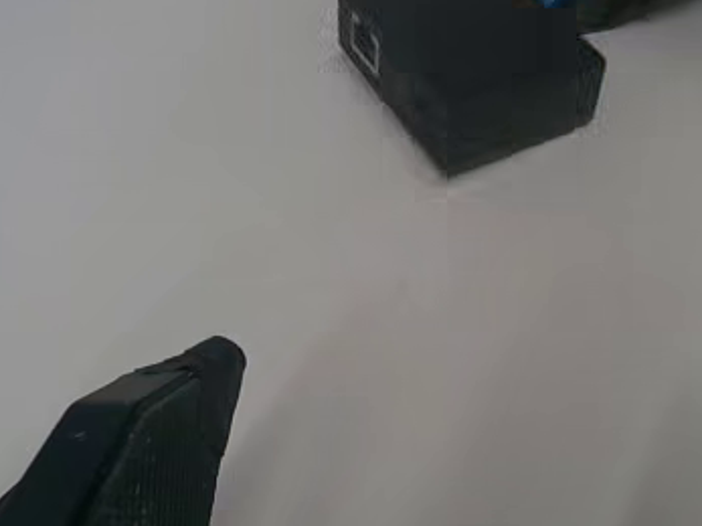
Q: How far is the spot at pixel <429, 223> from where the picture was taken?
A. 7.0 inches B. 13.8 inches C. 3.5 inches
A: A
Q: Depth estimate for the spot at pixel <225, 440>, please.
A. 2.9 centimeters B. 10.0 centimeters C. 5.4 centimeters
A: B
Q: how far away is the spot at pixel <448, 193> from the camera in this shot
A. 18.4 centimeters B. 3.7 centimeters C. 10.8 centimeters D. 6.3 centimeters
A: A
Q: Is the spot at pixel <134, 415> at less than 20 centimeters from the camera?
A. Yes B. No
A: A
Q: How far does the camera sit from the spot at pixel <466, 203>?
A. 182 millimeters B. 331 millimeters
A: A
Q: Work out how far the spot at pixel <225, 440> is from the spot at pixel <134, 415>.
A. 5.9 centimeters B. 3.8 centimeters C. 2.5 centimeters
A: C
